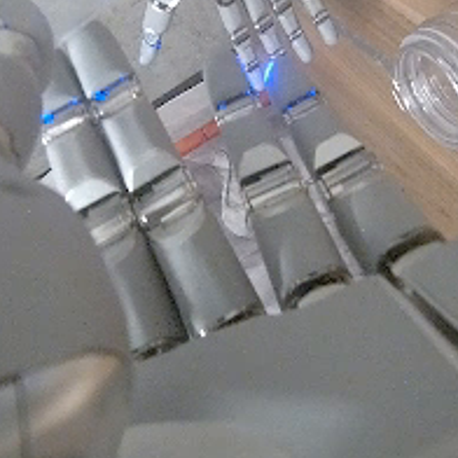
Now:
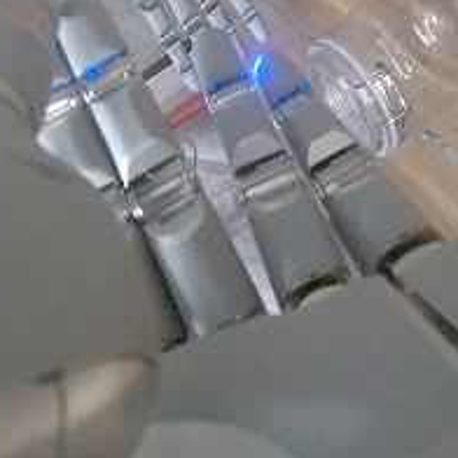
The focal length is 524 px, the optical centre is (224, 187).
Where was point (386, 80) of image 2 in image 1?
out of view
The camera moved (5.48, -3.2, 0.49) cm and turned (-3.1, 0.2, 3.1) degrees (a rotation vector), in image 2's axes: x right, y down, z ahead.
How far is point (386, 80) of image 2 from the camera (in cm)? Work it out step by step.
In image 1: out of view, so can't triangulate
Depth by eye ≈ 27.2 cm
